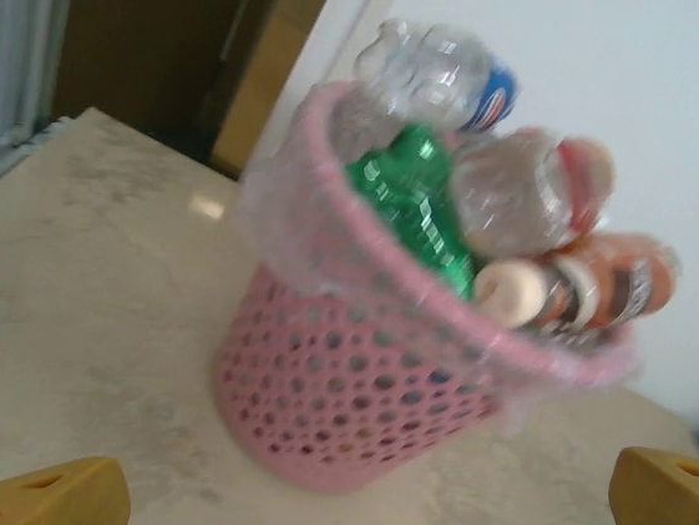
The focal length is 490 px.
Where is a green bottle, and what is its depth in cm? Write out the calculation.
Pixel: (403, 180)
Edge pixels: (386, 150), (472, 268)
Span in the image = sqrt((472 - 386)**2 + (268 - 150)**2) = 146 px
Real span ~ 7.7 cm
Distance = focal length * real span / span in the image = 490 * 7.7 / 146 = 25.8 cm
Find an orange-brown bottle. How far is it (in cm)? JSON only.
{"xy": [607, 279], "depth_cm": 25.4}
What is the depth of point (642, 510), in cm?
8.4
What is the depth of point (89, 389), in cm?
36.9
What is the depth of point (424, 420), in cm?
30.6
